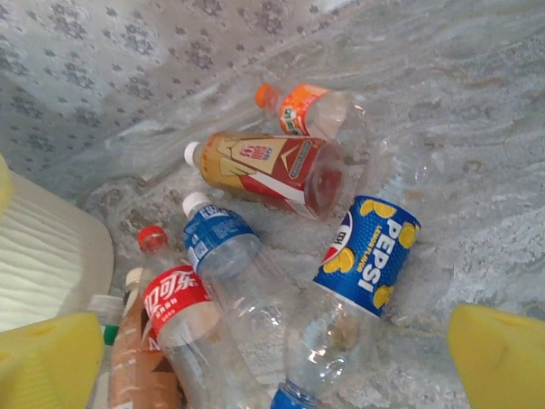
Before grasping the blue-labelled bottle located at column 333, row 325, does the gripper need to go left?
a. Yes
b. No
b

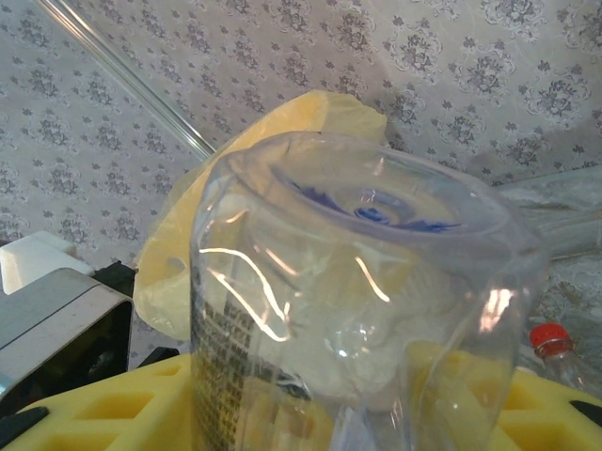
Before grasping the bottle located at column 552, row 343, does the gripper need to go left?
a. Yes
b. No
b

